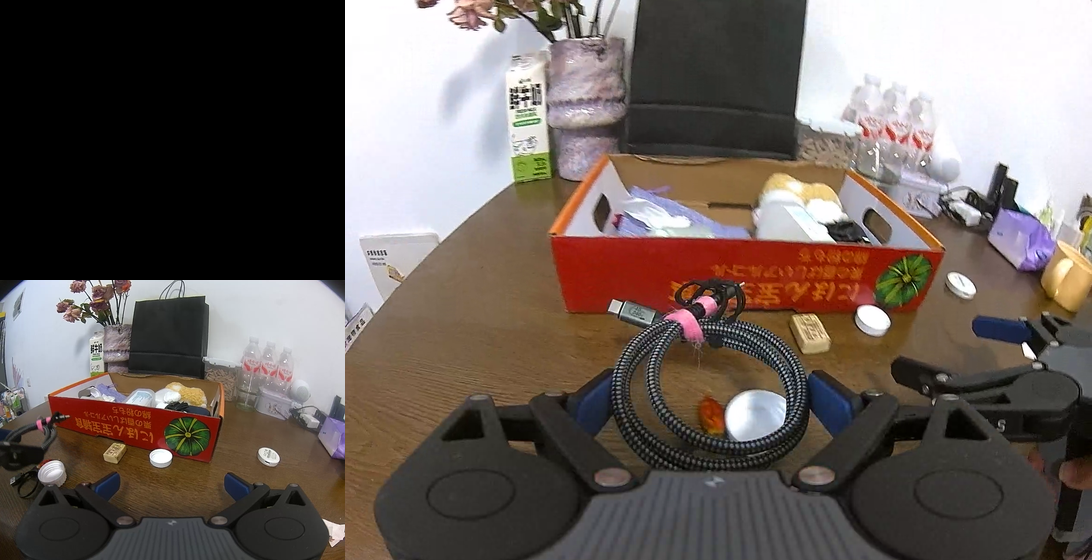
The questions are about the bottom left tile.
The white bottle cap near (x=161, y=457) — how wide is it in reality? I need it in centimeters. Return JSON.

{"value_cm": 3}

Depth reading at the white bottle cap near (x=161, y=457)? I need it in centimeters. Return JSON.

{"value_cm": 21}

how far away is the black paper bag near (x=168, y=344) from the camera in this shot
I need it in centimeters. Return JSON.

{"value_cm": 45}

